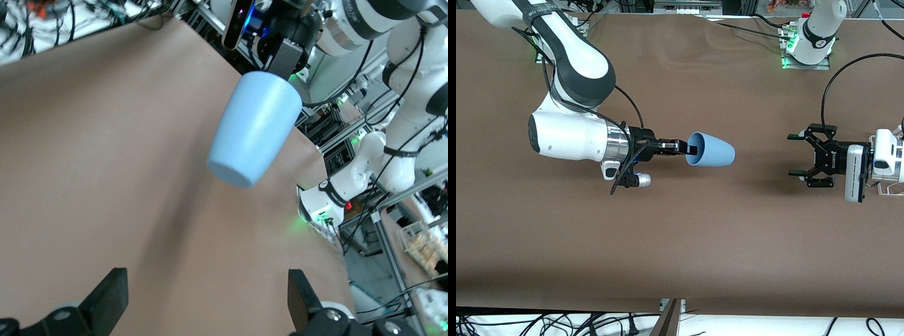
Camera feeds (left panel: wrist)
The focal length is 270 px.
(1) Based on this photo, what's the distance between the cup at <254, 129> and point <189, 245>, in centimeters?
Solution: 40.3 centimeters
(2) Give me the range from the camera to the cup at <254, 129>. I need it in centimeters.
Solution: 27.7 centimeters
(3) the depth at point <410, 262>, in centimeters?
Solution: 157.3 centimeters
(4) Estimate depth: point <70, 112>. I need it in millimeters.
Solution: 603 millimeters
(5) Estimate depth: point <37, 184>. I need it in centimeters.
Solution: 46.4 centimeters
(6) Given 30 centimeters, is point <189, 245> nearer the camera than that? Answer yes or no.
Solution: no
